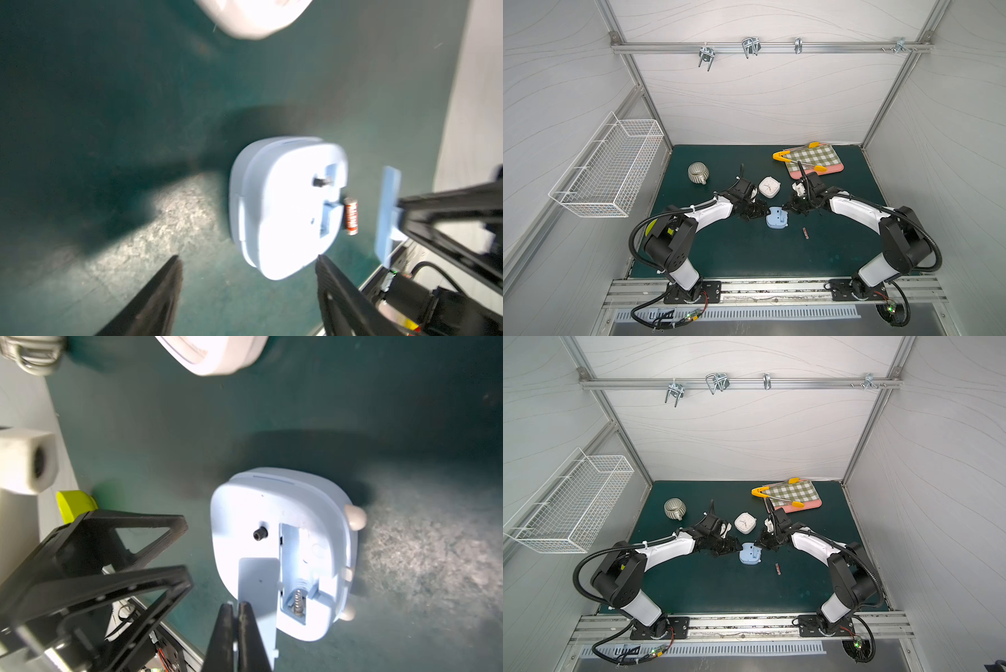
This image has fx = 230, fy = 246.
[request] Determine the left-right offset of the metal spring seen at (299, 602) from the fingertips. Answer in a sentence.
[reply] To be in line with the metal spring seen at (299, 602), the fingertips should slide 1.6 inches right.
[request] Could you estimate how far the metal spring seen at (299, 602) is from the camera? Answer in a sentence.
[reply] The photo places the metal spring seen at (299, 602) at a depth of 5.4 inches.
